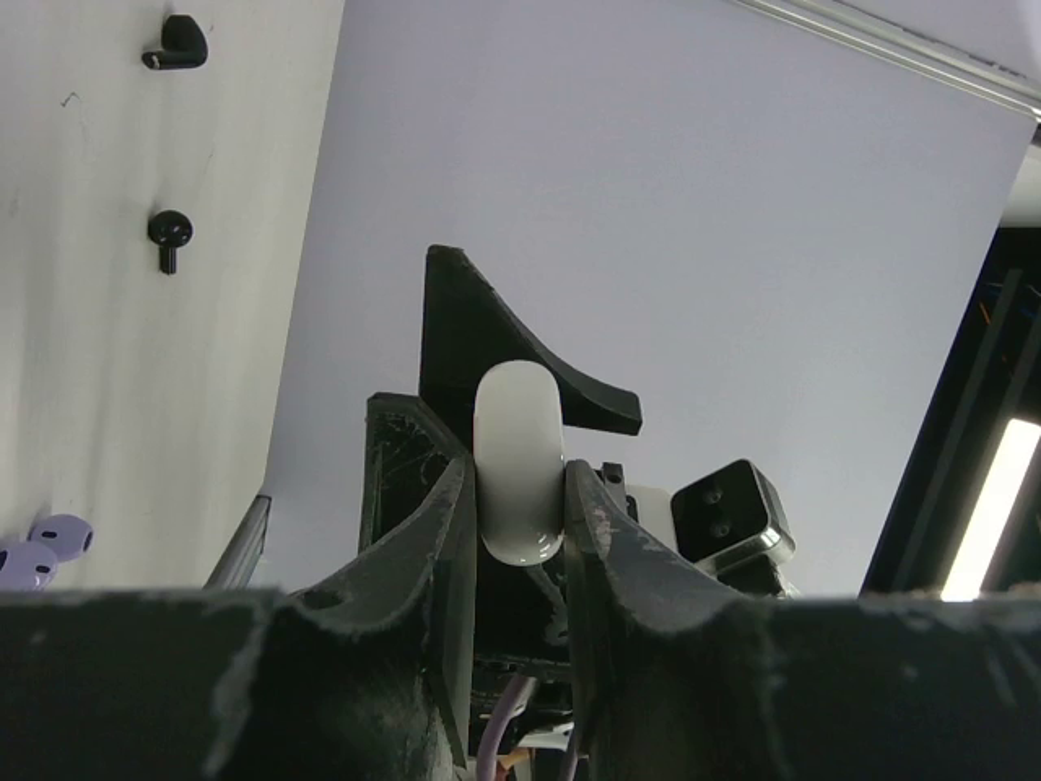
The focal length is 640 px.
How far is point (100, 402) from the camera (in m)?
0.234
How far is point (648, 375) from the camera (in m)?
0.846
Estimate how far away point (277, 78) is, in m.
0.410
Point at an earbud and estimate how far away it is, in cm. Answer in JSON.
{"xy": [67, 536], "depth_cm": 20.5}
